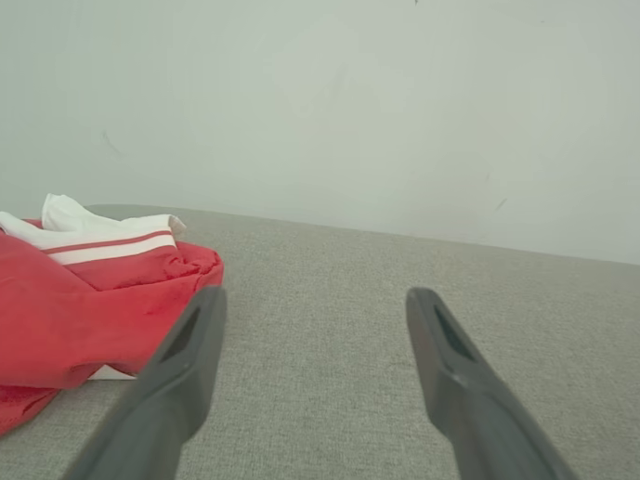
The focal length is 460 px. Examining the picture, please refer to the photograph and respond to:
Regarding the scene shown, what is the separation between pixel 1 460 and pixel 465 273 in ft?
1.215

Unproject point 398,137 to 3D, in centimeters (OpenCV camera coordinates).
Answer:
(10.8, -14.0, 64.3)

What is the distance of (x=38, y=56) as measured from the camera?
0.604m

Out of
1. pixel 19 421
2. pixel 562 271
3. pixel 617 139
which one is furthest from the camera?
pixel 617 139

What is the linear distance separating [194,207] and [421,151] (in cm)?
34.1

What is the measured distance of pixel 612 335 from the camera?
1.140 ft

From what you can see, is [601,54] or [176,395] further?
[601,54]

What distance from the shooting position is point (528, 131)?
2.100 feet

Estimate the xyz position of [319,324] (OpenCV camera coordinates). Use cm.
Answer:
(-0.1, 6.0, 31.1)

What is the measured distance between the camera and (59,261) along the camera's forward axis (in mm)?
286

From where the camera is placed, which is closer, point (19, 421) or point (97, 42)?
point (19, 421)

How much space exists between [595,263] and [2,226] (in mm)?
562

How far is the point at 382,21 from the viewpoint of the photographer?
592mm

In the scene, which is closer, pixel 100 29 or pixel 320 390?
pixel 320 390

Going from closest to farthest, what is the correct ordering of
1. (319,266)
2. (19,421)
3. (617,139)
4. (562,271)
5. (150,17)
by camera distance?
(19,421) < (319,266) < (562,271) < (150,17) < (617,139)

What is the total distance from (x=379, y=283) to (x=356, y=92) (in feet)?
1.109

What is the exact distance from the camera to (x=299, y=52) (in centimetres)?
60.5

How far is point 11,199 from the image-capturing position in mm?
678

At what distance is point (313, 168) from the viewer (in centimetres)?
65.9

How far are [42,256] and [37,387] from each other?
0.099m

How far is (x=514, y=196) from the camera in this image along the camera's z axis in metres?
0.675

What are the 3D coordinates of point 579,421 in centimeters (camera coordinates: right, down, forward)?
(15.5, 10.8, 26.0)

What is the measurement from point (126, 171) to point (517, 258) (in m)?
0.540
